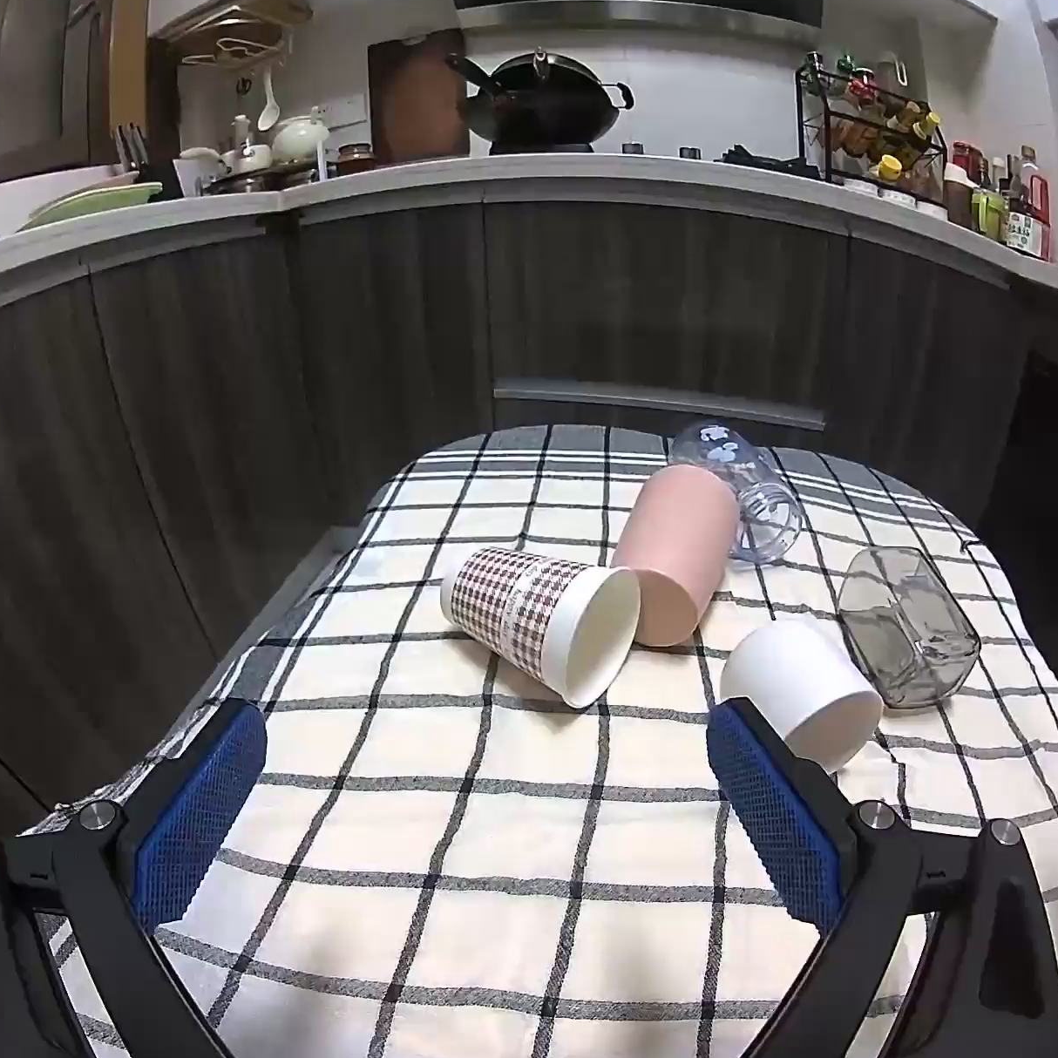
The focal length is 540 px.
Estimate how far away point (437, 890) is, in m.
0.187
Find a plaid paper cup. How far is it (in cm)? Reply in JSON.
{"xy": [562, 621], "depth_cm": 23.8}
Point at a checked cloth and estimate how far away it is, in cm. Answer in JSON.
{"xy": [465, 881], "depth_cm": 19.1}
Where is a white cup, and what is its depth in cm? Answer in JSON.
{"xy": [804, 684], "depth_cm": 19.4}
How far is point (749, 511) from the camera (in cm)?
33.3
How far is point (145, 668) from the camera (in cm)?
65.6
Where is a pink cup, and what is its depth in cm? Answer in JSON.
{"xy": [683, 523], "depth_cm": 29.8}
